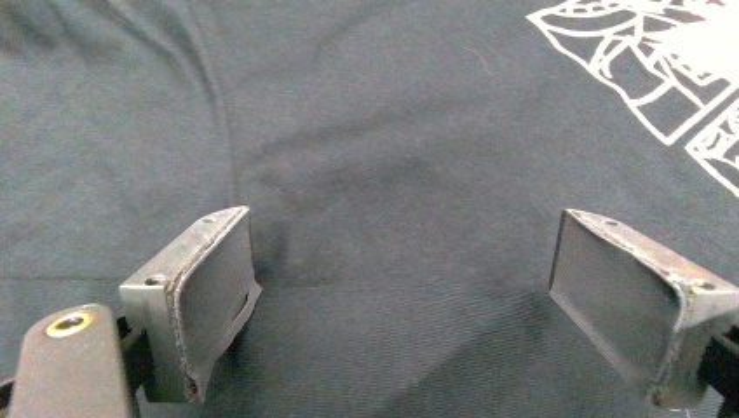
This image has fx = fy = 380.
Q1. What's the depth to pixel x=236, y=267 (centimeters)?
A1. 8.6 cm

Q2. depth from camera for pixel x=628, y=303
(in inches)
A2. 2.7 in

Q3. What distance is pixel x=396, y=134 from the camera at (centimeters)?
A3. 13.1 cm

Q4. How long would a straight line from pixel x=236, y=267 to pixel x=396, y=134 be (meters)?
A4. 0.071 m

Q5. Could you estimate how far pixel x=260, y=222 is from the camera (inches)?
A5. 4.7 in

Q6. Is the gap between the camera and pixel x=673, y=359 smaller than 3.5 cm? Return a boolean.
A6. False

